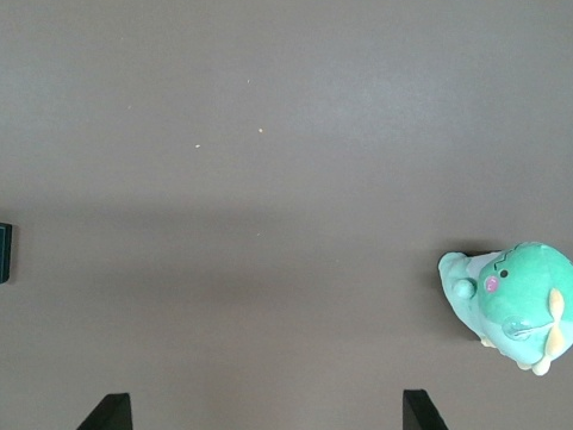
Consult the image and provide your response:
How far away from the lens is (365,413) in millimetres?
641

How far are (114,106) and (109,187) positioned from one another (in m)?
0.10

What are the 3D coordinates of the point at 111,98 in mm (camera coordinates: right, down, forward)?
(-222, -148, 594)

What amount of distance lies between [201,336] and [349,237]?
24.5cm

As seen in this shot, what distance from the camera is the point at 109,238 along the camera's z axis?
62.1 cm

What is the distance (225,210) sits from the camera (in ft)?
2.00

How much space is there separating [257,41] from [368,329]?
0.40m

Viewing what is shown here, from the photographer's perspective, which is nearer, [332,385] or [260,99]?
[260,99]

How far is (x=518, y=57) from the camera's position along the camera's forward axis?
0.56 metres

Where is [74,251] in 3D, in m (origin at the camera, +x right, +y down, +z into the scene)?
(-0.286, 0.050, 0.626)

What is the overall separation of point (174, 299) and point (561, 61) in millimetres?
583

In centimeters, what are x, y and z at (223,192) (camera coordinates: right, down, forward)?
(-8.2, -2.9, 60.5)

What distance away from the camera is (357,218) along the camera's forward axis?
0.60m

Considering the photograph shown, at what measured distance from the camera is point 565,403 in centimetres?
62.6

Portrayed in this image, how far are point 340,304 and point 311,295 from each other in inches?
1.59

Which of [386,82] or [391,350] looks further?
[391,350]

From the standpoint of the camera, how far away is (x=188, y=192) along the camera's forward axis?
0.61 meters

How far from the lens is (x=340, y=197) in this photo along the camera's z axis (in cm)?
59.9

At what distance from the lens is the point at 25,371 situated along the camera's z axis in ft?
2.15

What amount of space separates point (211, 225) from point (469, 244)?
342mm

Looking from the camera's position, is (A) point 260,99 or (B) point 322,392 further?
(B) point 322,392
